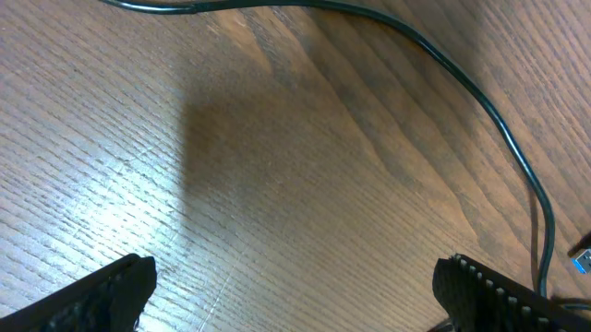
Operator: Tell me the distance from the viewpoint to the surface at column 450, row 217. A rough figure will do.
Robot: Roughly 18 cm.
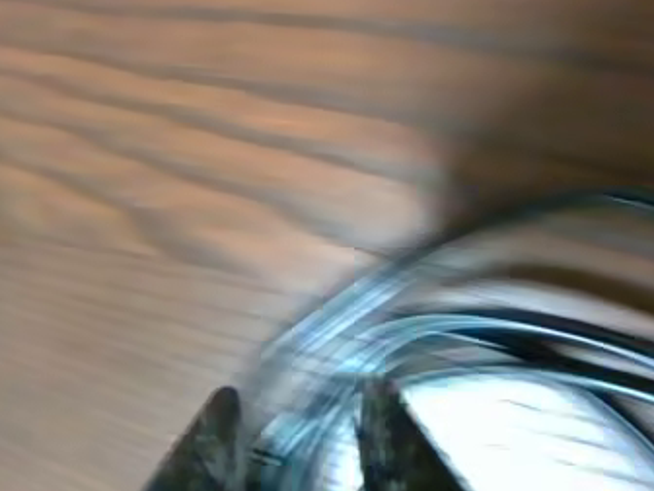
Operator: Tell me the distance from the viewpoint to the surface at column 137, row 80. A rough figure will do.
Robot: Roughly 16 cm.
